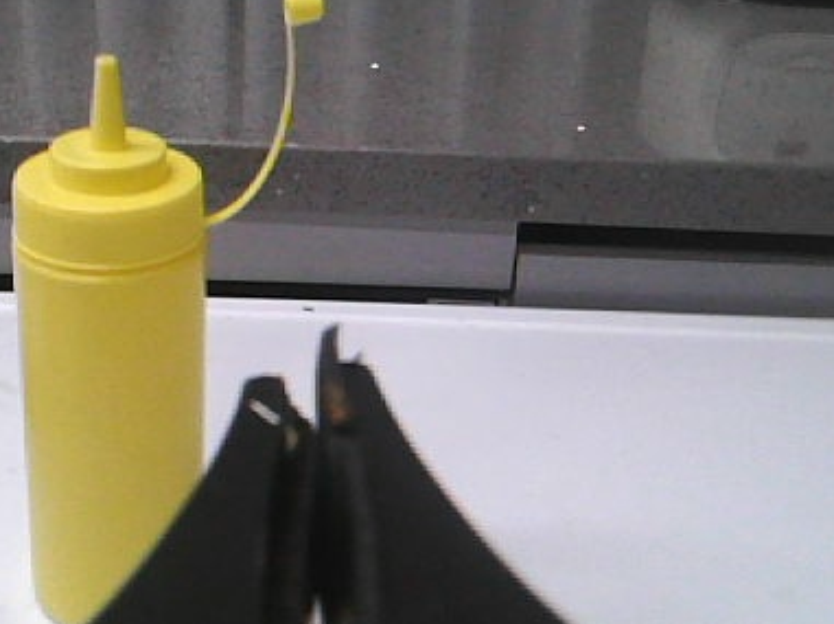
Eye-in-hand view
Is the closest approach of the TCP's axis to the bottle within 3.9 cm?
Answer: no
The bottle: still ahead of the fingertips after they advance 15 cm in the direction they face?
Answer: yes
